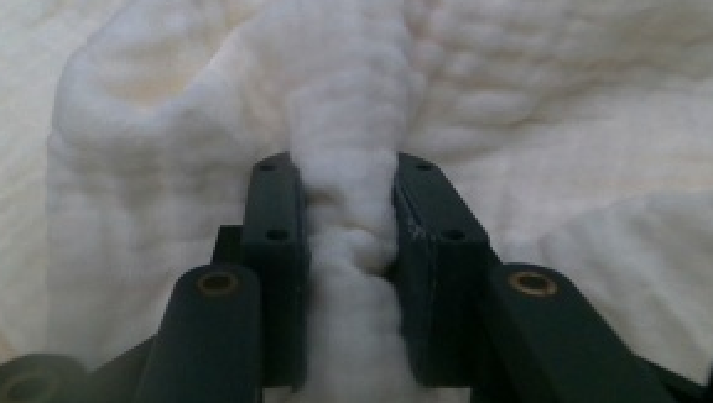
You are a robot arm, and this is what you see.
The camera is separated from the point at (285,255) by 73 mm.
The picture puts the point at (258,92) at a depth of 104 mm.
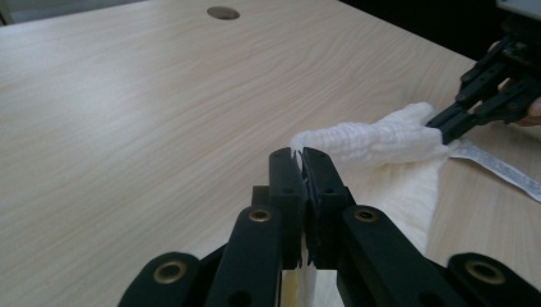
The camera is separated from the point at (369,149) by 208 mm.
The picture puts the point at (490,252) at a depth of 209 mm.
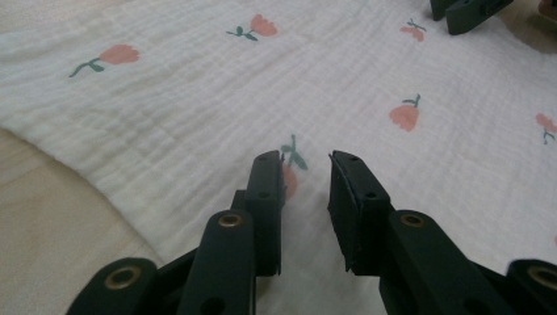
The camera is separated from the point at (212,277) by 54 mm.
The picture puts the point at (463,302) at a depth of 47 mm.
